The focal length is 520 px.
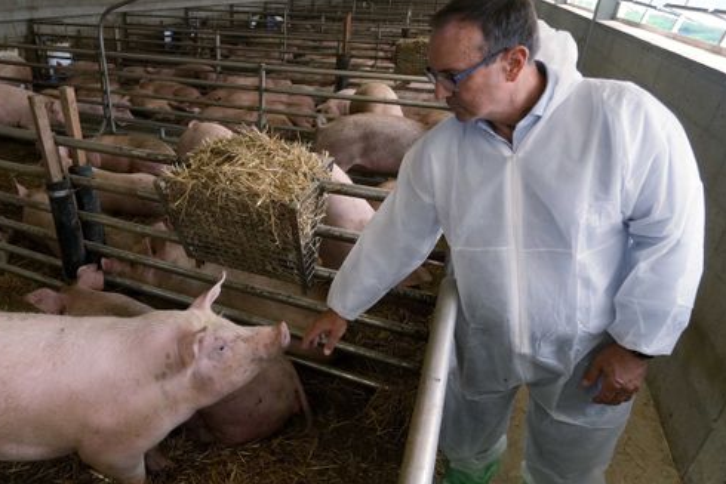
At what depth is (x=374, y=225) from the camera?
2.05 metres

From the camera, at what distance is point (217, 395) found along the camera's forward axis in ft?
7.05

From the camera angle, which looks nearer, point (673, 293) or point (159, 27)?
point (673, 293)

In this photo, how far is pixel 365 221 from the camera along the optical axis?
363 centimetres

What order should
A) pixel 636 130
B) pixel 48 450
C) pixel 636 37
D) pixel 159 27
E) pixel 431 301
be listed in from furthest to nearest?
pixel 159 27
pixel 636 37
pixel 431 301
pixel 48 450
pixel 636 130

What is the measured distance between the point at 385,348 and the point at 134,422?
1632mm

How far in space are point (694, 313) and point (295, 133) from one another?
15.3 ft

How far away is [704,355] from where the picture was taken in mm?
3160

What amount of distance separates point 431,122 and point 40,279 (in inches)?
179

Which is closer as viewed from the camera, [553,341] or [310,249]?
[553,341]

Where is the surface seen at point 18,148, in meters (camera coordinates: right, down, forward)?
(-4.97, -1.35, 6.86)

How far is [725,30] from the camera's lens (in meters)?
6.32

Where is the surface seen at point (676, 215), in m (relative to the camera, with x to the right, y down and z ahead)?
(0.92, -0.08, 1.70)

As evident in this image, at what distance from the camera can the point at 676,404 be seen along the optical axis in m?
3.34

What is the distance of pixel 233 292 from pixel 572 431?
195cm

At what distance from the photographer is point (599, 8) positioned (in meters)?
10.6

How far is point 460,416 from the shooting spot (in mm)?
2408

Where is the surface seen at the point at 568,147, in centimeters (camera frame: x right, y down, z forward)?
(62, -29, 170)

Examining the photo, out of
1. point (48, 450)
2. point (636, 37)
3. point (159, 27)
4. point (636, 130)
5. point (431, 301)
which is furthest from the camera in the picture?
point (159, 27)

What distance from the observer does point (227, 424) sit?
8.52ft

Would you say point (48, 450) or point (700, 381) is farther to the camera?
point (700, 381)

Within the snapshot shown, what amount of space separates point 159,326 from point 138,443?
0.50 metres

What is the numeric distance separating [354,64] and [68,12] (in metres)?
7.06
